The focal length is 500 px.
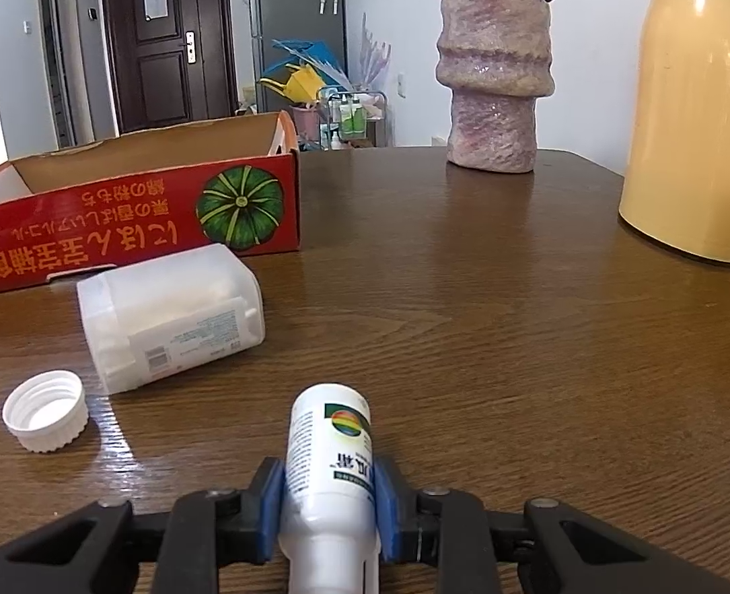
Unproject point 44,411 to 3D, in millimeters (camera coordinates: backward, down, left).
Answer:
(-188, 49, 144)

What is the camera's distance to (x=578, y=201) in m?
0.478

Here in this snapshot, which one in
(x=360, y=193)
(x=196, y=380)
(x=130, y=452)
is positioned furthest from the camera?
(x=360, y=193)

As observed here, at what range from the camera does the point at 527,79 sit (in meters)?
0.494

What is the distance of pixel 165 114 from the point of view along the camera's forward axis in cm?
434.9

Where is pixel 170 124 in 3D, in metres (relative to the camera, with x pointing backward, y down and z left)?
(-4.404, -1.717, 1.840)

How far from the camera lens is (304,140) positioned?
2755 millimetres

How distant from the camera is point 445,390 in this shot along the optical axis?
0.222m

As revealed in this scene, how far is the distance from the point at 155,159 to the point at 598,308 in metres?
0.465

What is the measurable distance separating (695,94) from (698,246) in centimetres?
12.9

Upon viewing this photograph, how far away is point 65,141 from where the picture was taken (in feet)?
10.393

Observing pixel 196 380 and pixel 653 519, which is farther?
pixel 196 380

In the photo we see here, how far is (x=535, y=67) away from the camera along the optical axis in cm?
49.3

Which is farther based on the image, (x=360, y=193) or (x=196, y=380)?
(x=360, y=193)

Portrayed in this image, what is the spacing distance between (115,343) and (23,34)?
134.81 inches

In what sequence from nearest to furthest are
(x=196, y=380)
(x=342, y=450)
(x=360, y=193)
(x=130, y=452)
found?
(x=342, y=450) < (x=130, y=452) < (x=196, y=380) < (x=360, y=193)

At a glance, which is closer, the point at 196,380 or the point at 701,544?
the point at 701,544

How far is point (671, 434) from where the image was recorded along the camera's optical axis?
7.54 inches

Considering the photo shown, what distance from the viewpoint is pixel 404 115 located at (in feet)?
6.083

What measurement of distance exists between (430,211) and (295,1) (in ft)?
9.378

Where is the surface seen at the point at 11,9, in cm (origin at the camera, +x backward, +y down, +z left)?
(-210.1, -184.8, 206.9)

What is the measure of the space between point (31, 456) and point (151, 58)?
490.2cm

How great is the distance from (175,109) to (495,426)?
16.126 feet
